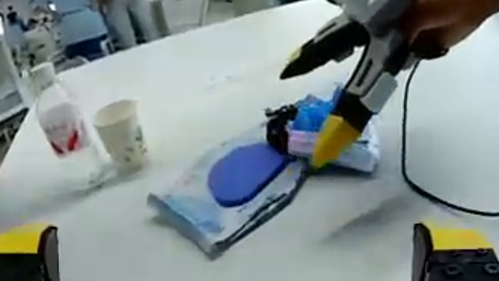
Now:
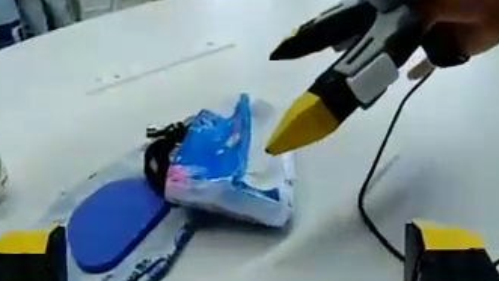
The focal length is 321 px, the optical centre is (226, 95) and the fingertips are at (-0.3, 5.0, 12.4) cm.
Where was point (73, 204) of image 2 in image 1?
[209, 163]
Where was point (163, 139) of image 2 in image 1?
[277, 118]
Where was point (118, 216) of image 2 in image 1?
[250, 167]
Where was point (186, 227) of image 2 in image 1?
[302, 172]
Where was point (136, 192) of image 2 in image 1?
[263, 151]
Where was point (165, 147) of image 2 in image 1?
[280, 123]
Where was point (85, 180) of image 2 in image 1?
[217, 147]
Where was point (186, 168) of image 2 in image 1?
[302, 131]
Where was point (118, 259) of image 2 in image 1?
[252, 195]
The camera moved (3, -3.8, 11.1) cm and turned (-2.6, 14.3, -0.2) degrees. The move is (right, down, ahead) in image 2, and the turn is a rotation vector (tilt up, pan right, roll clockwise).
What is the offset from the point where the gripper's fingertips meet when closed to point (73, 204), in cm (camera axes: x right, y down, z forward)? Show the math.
Same point in image 1: (209, 163)
Lens distortion: too large to triangulate
Depth ≈ 26.6 cm
Right of the camera ≈ -14.5 cm
Down from the camera ≈ 10.3 cm
From the fingertips = (right, down, depth) - fingertips = (-14.5, 10.3, 26.6) - (-0.3, 5.0, 12.4) = (-14.2, 5.3, 14.2) cm
Between the fingers? no
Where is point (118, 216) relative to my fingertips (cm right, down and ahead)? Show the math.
Same point in image 1: (250, 167)
Lens distortion: too large to triangulate
Depth ≈ 25.3 cm
Right of the camera ≈ -9.4 cm
Down from the camera ≈ 10.5 cm
From the fingertips = (right, down, depth) - fingertips = (-9.4, 10.5, 25.3) - (-0.3, 5.0, 12.4) = (-9.1, 5.5, 12.9) cm
Between the fingers? no
